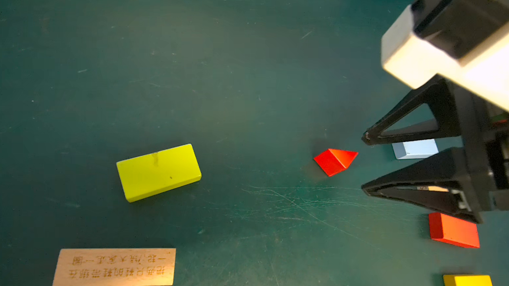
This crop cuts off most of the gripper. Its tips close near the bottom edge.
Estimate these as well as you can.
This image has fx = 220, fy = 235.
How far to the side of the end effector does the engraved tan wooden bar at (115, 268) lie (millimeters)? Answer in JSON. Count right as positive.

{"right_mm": -99}

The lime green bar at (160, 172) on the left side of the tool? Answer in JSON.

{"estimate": true}

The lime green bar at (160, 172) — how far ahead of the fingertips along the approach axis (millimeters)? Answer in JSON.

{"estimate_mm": 94}

